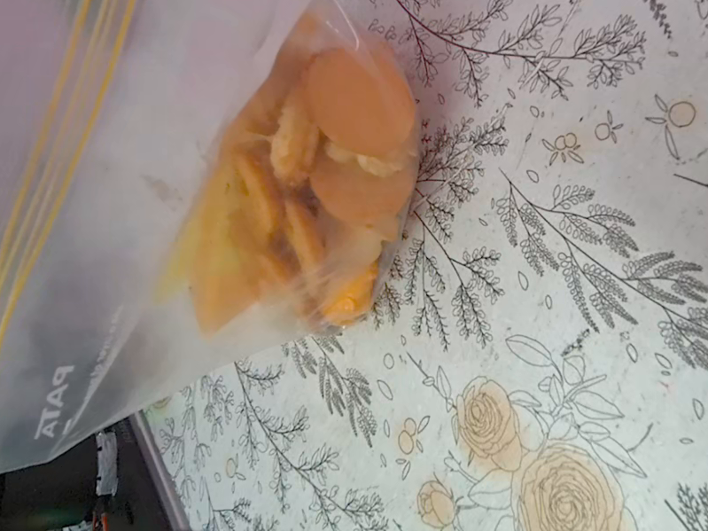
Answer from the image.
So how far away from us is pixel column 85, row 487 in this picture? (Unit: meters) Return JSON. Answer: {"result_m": 0.410}
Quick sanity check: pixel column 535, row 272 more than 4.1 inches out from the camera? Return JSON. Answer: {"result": true}
